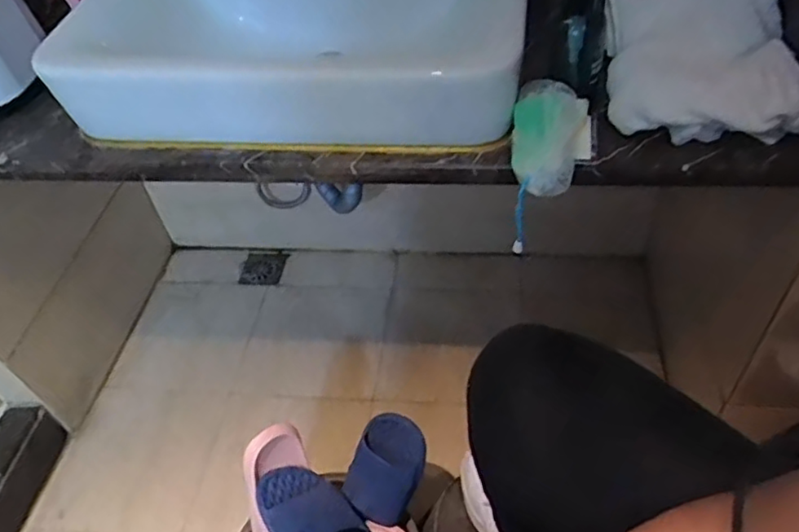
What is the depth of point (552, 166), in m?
0.636
